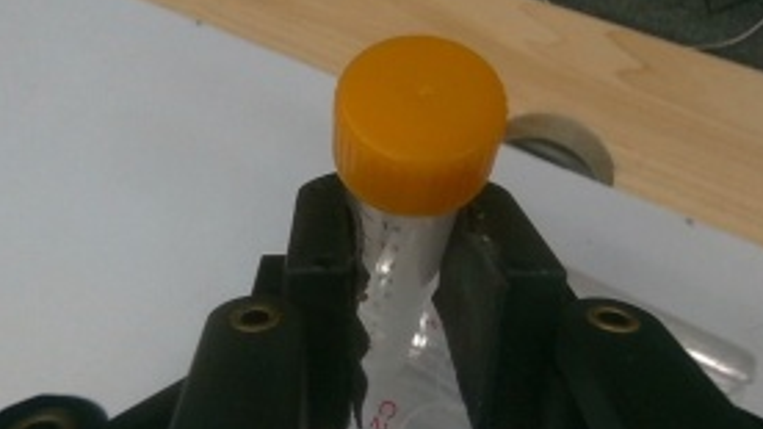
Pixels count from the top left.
The estimated width of the orange cap is 0.016 m.
